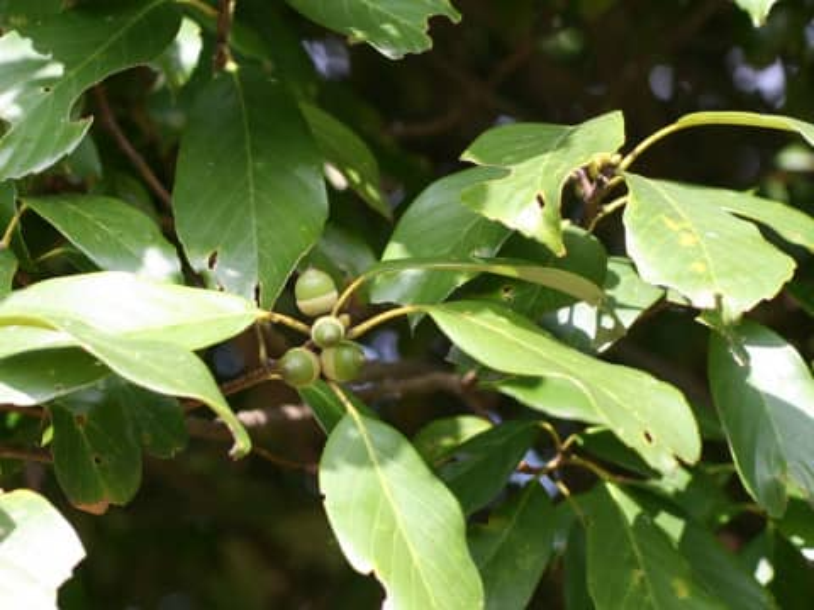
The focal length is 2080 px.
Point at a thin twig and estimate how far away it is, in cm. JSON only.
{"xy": [129, 148], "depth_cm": 94.3}
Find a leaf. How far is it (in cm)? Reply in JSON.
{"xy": [582, 377], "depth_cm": 63.6}
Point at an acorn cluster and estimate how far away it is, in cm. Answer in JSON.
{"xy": [321, 336], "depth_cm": 68.8}
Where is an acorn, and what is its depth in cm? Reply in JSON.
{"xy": [314, 292], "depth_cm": 70.3}
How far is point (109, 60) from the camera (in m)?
0.759
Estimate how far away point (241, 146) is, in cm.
79.7
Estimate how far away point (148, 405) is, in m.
0.762
